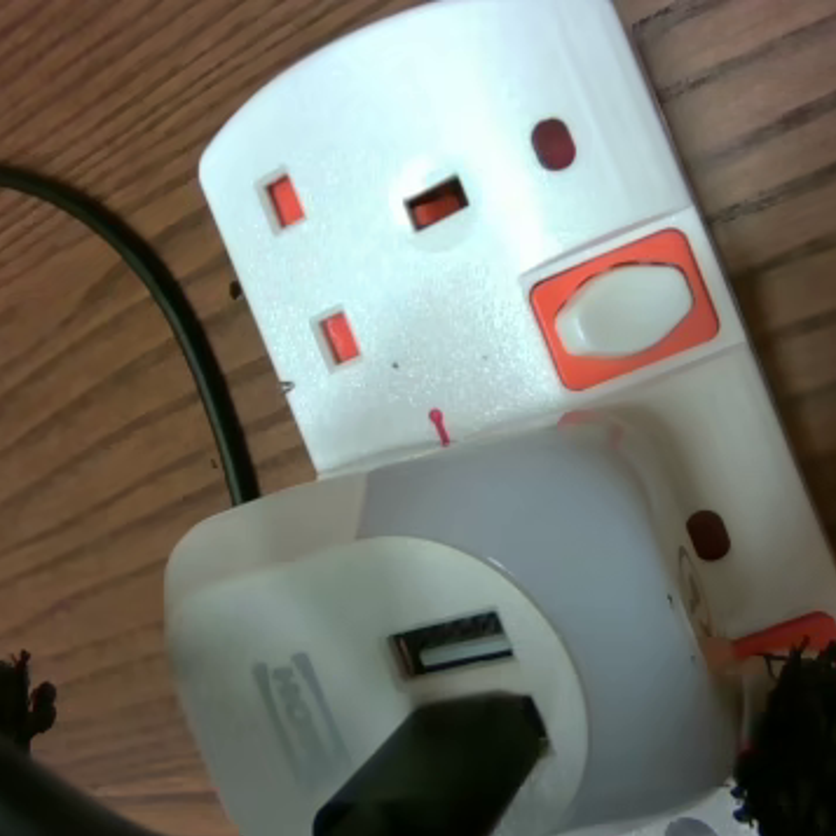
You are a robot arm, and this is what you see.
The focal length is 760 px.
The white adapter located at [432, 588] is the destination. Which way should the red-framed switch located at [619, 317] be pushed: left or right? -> left
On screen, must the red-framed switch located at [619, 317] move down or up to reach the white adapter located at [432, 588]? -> down
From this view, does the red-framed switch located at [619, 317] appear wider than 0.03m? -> no
